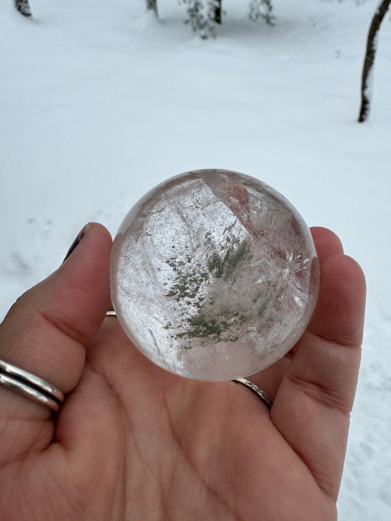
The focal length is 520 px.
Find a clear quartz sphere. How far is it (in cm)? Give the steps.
Location: (213, 274)
Endpoints: (173, 178), (254, 371)
Size in the image = sqrt((254 - 173)**2 + (371 - 178)**2) = 209 px
True size ~ 5.0 cm
Depth = focal length * true size / size in the image = 520 * 5.0 / 209 = 12.4 cm
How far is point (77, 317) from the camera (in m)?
0.136
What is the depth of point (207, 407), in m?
0.143
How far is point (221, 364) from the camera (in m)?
0.124
